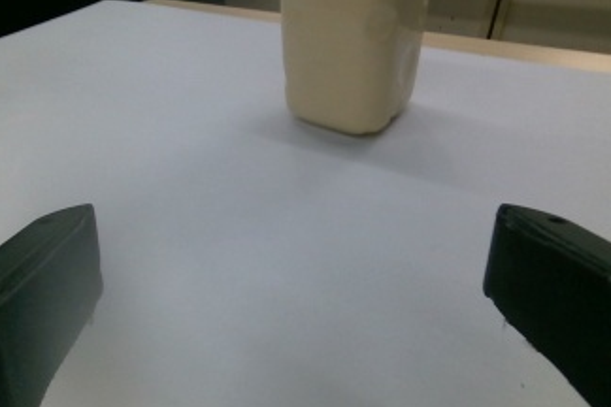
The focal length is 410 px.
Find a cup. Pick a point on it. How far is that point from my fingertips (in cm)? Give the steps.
Where the fingertips would meet: pixel (288, 222), depth: about 11.2 cm
Cup: pixel (351, 46), depth: about 25.5 cm
Ahead = object depth - fingertip depth = 25.5 - 11.2 = 14.3 cm
Right of the fingertips: about 5.1 cm
Down from the fingertips: about -10.0 cm
Straight-line distance = sqrt(ahead^2 + right^2 + down^2) = sqrt(14.3^2 + 5.1^2 + (-10.0)^2) = 18.2 cm
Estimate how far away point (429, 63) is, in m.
0.389
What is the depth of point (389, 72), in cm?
26.8
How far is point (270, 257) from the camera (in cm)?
22.0
